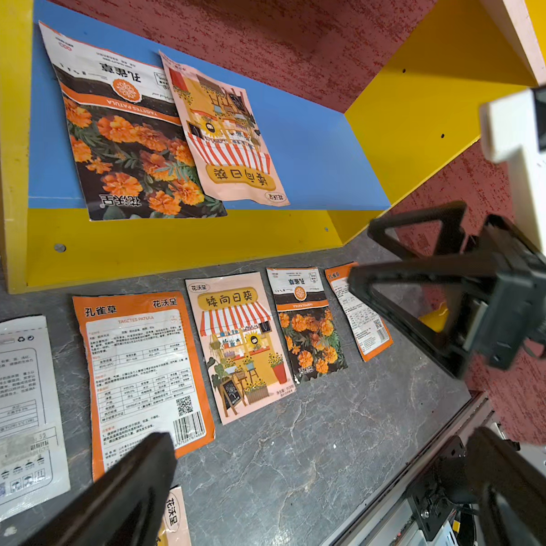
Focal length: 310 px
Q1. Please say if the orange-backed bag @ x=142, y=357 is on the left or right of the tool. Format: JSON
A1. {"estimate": "left"}

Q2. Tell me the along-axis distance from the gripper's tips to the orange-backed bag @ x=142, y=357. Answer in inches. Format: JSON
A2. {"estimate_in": 7.5}

